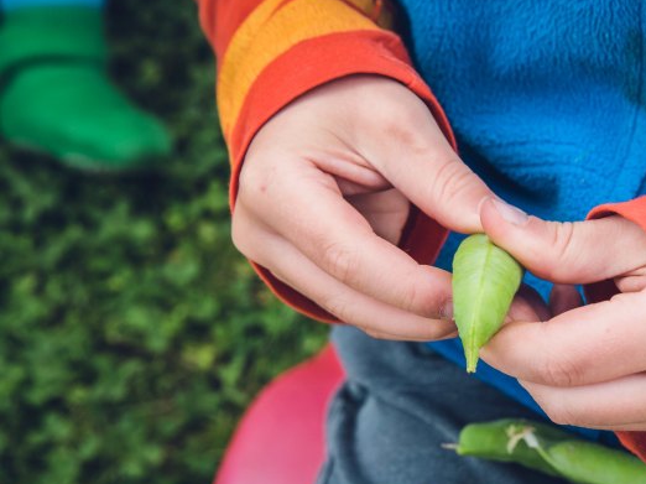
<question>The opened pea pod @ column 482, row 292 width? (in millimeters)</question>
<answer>roughly 16 mm</answer>
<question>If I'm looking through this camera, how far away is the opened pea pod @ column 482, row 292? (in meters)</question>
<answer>It's about 0.338 m away.</answer>
